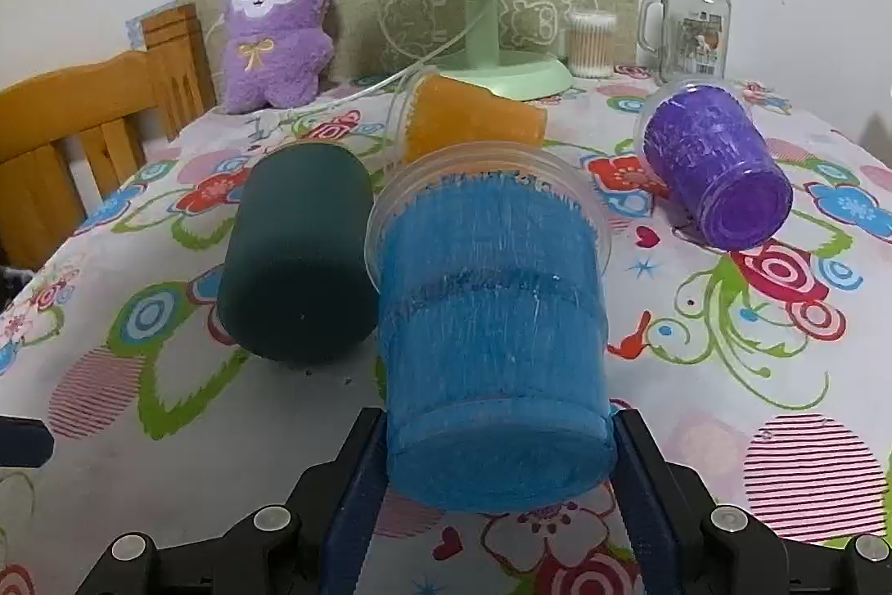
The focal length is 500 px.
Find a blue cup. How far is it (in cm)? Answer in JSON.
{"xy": [492, 339], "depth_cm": 10.4}
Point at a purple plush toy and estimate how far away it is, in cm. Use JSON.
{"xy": [279, 20], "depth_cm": 44.3}
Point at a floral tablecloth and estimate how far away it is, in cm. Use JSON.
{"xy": [831, 388], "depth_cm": 16.4}
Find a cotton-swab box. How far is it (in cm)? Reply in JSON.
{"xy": [592, 44], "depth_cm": 51.4}
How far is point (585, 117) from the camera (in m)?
0.414
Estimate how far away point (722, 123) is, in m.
0.229
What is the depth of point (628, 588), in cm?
11.5
